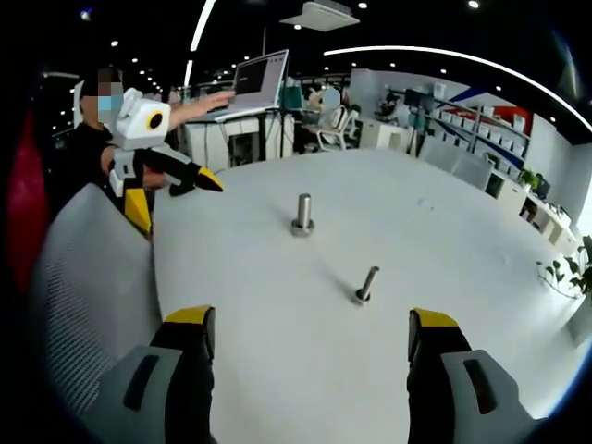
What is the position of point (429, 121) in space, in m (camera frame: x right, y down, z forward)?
(2.521, -2.087, 2.903)

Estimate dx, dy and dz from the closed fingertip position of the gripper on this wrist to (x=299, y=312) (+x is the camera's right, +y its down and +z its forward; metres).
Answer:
(-0.008, 0.032, 0.075)

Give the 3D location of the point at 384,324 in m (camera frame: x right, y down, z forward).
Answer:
(0.091, 0.110, 0.188)

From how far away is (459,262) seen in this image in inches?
10.55

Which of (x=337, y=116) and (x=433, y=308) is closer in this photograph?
(x=433, y=308)

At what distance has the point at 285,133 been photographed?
2086 millimetres

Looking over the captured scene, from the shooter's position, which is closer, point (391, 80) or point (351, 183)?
point (351, 183)

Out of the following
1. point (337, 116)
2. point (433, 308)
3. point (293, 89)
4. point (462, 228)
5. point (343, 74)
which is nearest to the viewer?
point (433, 308)

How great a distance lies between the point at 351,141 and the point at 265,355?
3.207 m

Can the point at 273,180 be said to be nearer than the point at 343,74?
Yes

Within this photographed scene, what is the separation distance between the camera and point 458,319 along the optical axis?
0.177m

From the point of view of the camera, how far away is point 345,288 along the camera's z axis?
0.756 feet

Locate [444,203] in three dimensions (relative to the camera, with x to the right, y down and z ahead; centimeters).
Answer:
(41.3, -6.8, 46.4)

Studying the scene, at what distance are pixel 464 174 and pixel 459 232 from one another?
639 mm

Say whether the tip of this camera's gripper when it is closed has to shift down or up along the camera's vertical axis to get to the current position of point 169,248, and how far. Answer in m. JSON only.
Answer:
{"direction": "up", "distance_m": 0.026}

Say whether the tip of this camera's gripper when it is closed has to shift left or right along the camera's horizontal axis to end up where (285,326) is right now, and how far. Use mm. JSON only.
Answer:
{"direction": "left", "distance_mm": 22}

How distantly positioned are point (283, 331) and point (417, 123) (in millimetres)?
3649

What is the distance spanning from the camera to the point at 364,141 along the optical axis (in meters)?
2.710

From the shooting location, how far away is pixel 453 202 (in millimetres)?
481

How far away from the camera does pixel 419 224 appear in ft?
1.178

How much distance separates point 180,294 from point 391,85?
180.13 inches

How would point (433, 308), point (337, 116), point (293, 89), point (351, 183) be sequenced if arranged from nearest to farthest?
point (433, 308)
point (351, 183)
point (293, 89)
point (337, 116)

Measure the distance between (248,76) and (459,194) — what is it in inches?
38.92

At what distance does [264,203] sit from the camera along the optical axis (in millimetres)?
385

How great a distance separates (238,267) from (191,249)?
0.295 feet

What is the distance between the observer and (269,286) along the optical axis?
0.227m

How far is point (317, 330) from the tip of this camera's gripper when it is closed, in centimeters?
7.4
